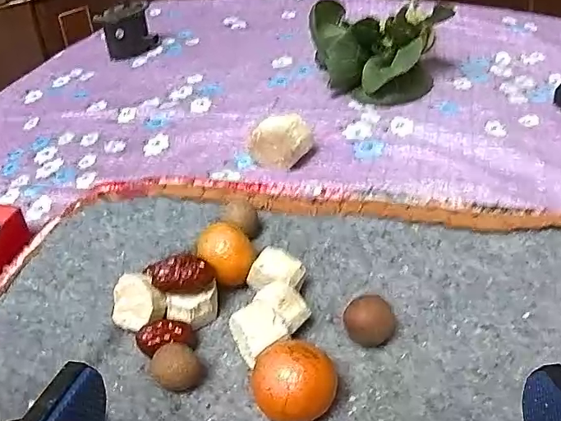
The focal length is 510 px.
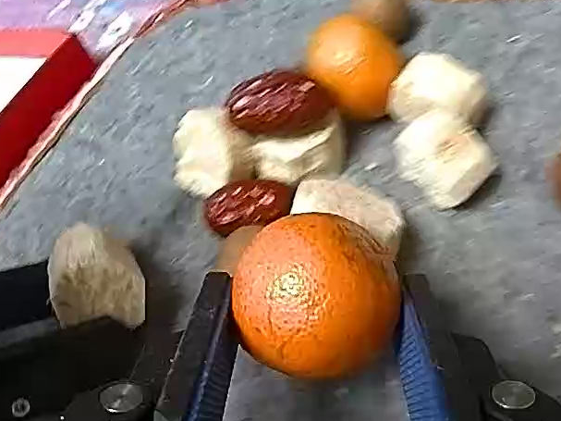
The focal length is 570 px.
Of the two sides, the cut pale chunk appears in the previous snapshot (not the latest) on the left.
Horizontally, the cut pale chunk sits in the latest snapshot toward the right.
